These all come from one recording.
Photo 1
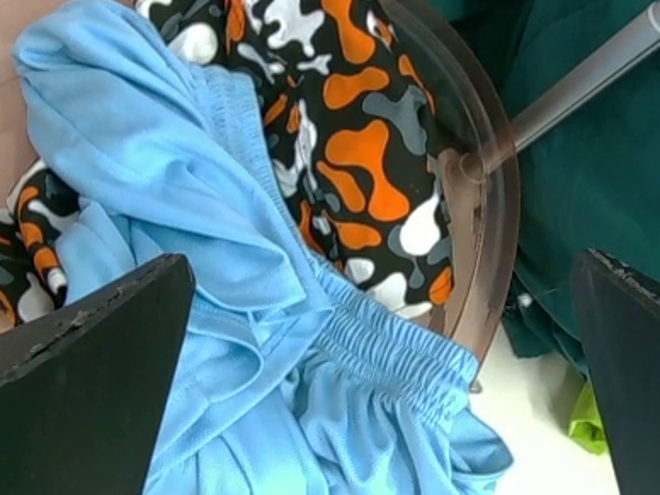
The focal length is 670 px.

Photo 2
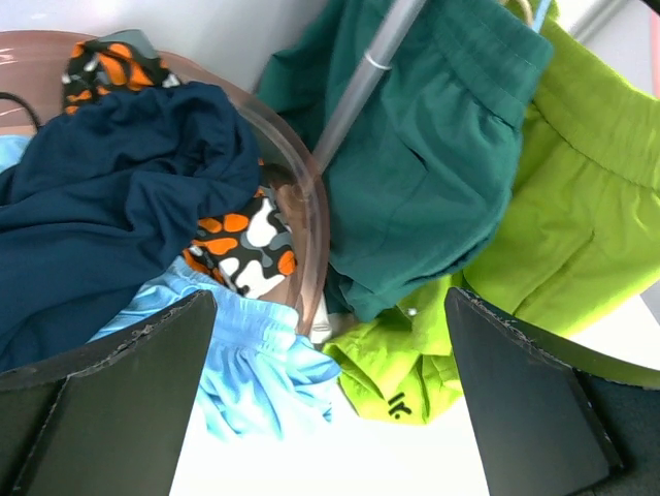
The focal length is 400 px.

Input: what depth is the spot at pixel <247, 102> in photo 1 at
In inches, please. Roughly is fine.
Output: 18 inches.
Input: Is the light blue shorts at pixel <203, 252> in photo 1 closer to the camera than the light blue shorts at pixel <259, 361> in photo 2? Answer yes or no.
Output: No.
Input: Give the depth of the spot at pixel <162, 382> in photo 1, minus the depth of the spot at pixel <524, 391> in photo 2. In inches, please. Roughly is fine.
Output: 2 inches.
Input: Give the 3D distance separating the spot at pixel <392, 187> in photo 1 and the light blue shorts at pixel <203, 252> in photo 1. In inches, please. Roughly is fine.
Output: 5 inches.
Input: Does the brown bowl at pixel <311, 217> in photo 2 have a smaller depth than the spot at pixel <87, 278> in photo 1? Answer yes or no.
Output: No.
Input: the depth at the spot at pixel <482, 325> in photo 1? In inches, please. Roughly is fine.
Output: 17 inches.
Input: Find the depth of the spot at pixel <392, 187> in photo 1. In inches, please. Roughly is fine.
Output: 17 inches.
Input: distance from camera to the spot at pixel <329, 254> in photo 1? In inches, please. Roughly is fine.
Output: 18 inches.
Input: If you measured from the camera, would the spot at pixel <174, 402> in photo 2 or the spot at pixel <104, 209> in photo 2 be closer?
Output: The spot at pixel <174, 402> in photo 2.
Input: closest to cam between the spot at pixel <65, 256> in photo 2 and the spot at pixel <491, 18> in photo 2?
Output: The spot at pixel <491, 18> in photo 2.
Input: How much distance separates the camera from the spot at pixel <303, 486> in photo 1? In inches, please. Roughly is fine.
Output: 14 inches.
